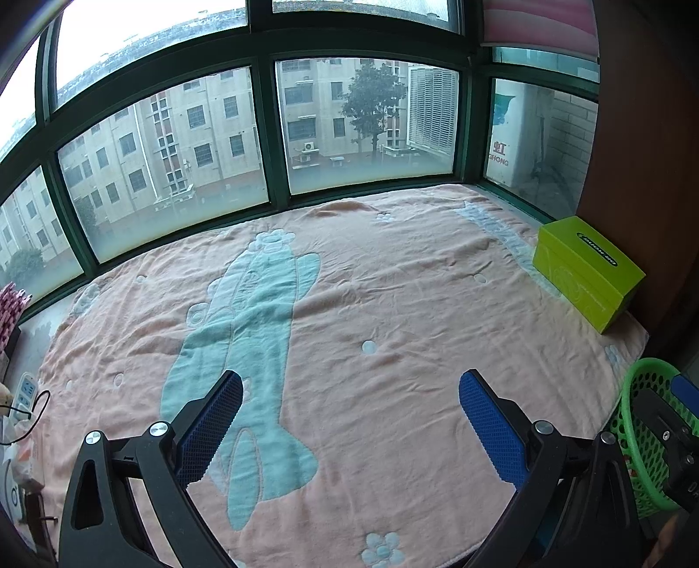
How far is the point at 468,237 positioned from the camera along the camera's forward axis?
0.518 meters

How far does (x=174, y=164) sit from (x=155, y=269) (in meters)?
0.266

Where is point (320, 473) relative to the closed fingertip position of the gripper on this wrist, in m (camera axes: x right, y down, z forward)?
(-0.027, 0.134, 0.087)

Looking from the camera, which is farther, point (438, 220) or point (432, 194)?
point (432, 194)

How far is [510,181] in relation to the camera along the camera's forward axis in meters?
0.882

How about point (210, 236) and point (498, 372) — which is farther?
point (210, 236)

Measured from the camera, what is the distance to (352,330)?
0.355 metres

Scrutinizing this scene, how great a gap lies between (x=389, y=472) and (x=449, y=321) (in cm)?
21.7

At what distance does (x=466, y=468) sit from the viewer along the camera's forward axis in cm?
20.7

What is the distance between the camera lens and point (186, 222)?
1.993ft

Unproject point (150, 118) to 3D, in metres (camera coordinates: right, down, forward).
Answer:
(-0.468, -0.424, 0.396)

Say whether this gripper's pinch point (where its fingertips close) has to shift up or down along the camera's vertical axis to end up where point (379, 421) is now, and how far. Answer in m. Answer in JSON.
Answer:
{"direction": "down", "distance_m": 0.094}

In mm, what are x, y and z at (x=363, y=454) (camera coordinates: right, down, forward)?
(14, 154, 231)

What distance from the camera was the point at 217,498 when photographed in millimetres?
190

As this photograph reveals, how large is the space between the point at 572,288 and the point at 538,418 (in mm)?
259

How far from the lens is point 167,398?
0.902 ft

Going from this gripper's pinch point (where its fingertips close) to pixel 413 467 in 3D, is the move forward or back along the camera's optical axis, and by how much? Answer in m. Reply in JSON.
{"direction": "forward", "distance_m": 0.085}

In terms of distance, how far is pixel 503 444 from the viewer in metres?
0.069

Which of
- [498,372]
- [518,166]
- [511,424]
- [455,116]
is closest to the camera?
[511,424]

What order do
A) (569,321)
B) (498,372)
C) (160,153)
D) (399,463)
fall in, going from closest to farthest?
1. (399,463)
2. (498,372)
3. (569,321)
4. (160,153)

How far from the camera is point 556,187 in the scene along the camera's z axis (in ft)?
2.851

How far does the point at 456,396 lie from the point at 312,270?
30.7cm

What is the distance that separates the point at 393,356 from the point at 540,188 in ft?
3.689

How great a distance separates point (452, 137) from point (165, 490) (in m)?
0.976

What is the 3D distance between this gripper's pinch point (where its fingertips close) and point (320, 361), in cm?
19.7

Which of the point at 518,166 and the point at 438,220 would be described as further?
the point at 518,166

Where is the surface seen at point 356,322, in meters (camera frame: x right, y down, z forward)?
(0.010, 0.034, 0.365)
